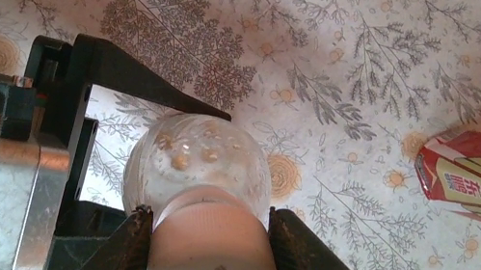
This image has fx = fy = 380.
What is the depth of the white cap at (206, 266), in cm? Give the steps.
Real size ≈ 2.9 cm
Opposite edges: (147, 266), (275, 266)
Size in the image = 275 − 147 = 128 px
Depth = focal length × real size / size in the image = 380 × 2.9 / 128 = 8.6 cm
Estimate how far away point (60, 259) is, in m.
0.166
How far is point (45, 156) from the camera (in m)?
0.113
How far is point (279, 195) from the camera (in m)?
0.355
